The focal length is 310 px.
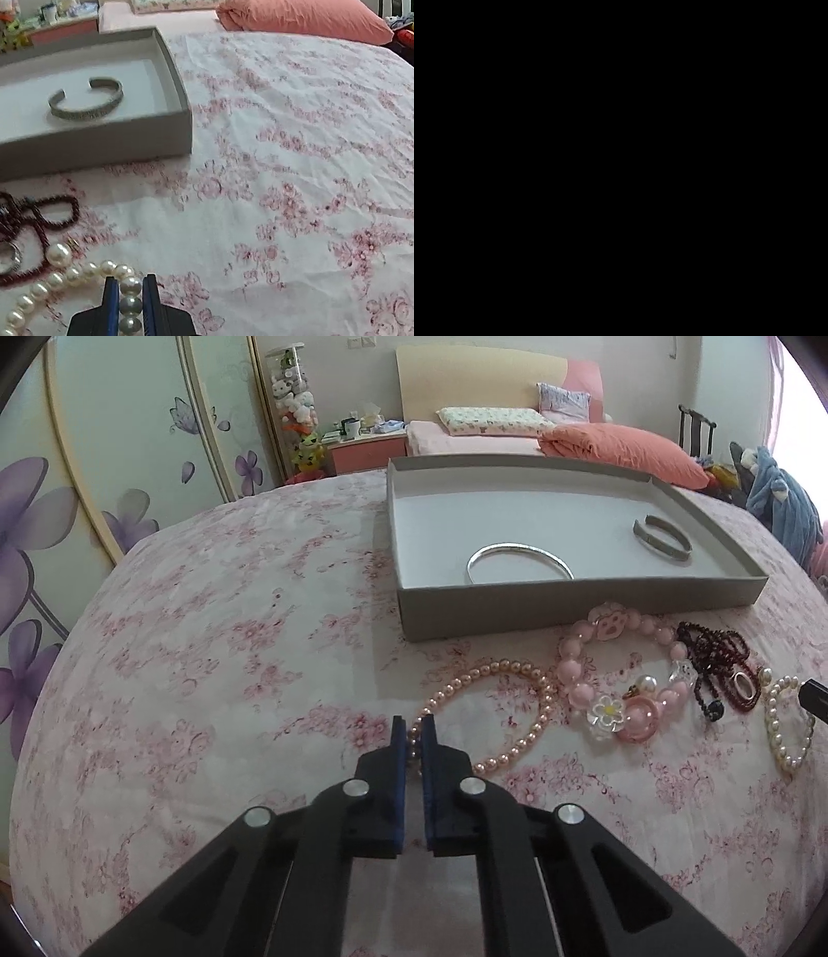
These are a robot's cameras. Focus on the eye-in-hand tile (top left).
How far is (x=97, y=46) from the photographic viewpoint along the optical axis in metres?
0.328

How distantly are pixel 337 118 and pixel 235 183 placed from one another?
0.438 feet

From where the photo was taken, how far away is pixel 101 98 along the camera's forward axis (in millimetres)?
261

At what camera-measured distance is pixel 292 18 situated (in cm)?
105.3

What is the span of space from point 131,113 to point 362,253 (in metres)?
0.194

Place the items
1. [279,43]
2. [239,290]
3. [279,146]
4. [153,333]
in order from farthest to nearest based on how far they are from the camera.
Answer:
[279,43] > [279,146] > [239,290] > [153,333]

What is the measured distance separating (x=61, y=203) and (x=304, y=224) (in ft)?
0.468

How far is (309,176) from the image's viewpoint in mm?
197

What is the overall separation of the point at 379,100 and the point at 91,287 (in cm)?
32.2

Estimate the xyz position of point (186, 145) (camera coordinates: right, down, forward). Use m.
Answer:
(-0.013, -0.014, 0.198)

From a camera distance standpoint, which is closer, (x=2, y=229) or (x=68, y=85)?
(x=2, y=229)

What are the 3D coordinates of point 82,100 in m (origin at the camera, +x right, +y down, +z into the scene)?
(-0.110, -0.064, 0.260)

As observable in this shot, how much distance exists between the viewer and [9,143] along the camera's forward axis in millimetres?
161

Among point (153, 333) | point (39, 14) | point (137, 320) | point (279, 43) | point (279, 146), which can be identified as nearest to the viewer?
point (153, 333)

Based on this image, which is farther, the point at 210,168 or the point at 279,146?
the point at 279,146

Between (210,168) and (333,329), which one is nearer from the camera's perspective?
(333,329)

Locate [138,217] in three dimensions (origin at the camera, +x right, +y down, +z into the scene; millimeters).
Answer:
(-37, 27, 165)

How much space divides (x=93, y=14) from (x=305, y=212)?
1.949 m

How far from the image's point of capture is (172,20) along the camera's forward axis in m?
1.489

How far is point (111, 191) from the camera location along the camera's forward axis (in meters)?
0.179

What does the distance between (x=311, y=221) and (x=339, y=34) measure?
1196 mm

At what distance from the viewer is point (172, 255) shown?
0.148 metres

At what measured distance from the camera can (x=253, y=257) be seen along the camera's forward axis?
0.490 ft
